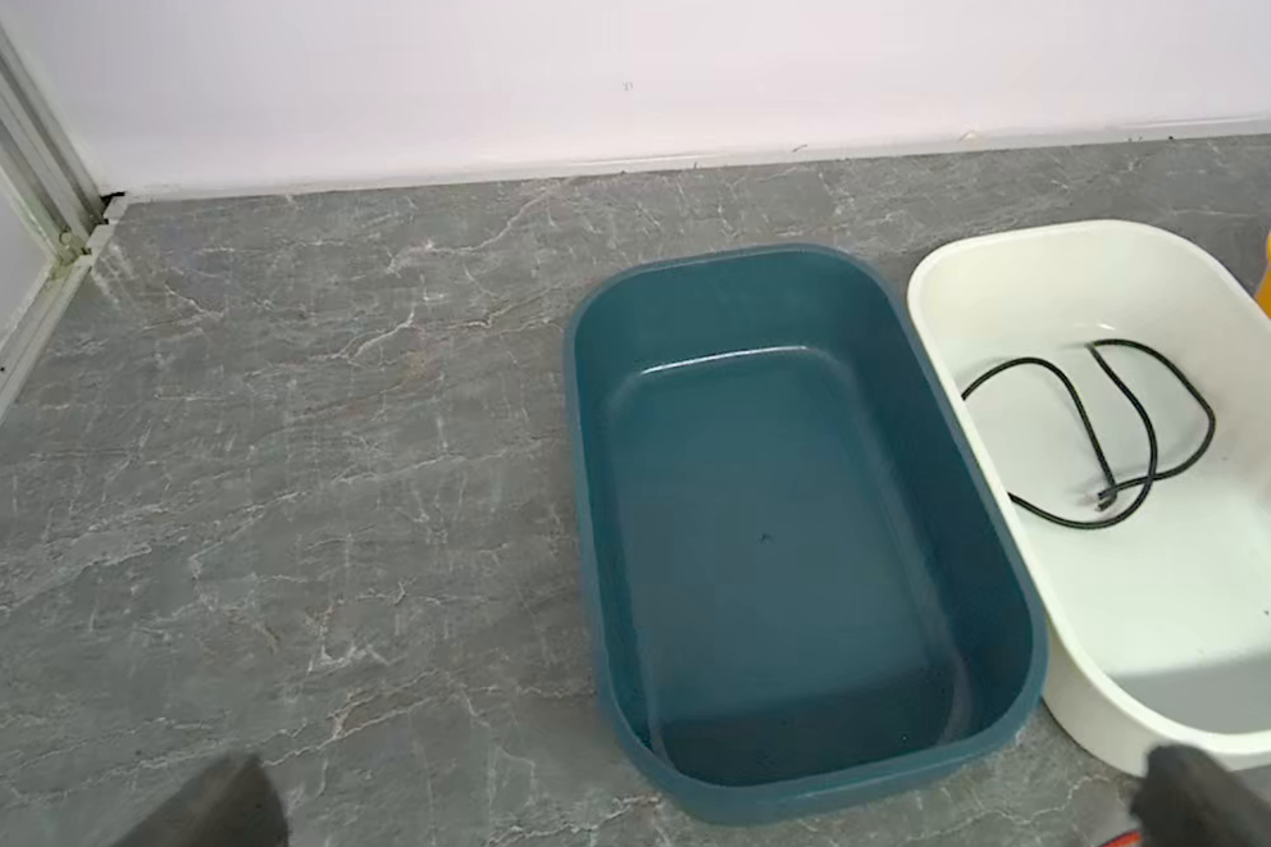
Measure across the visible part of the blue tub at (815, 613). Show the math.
True span ≈ 24.8 cm
Edges: (756, 249), (844, 803)
Apparent span = √((844 - 756)² + (803 - 249)²) = 561 px
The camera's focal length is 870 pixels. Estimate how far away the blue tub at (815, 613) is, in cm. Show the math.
Depth = focal length · true span / apparent span = 870 · 24.8 / 561 = 38.5 cm
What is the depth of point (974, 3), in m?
0.583
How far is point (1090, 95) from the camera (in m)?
0.636
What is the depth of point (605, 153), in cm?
63.7
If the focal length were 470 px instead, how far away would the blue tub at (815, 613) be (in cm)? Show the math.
Depth = focal length · true span / apparent span = 470 · 24.8 / 561 = 20.8 cm
